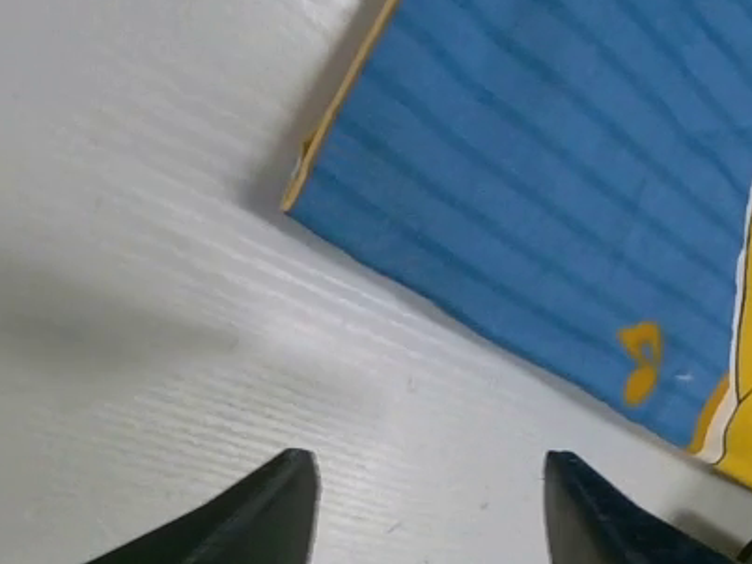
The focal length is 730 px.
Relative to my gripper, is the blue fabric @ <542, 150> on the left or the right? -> The answer is right.
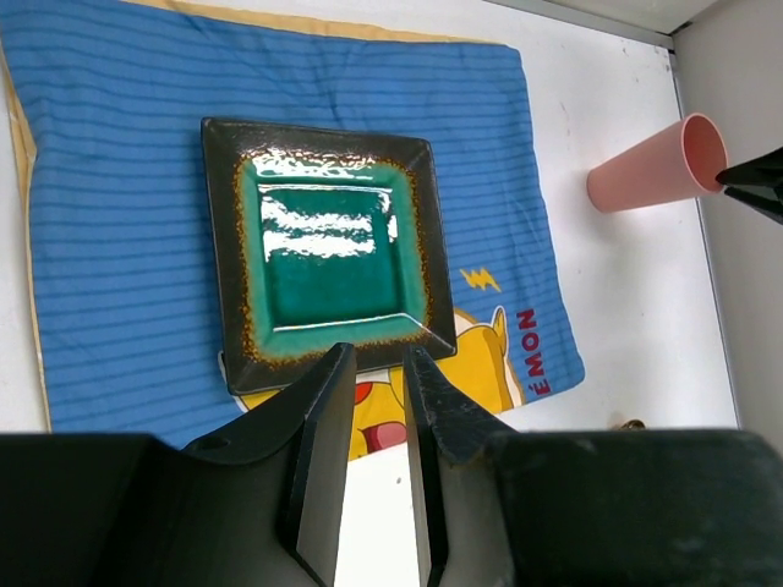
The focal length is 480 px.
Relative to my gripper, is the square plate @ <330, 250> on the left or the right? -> The answer is left.
